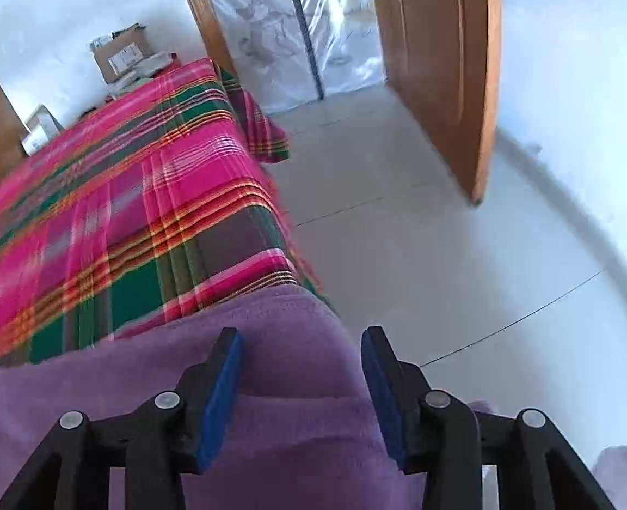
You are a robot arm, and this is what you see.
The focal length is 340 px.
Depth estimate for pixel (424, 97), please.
1.216 m
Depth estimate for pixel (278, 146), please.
0.686 m
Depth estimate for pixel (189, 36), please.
1.060 m
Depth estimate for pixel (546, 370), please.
0.677 m
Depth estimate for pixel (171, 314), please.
0.157 m
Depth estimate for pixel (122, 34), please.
0.899 m
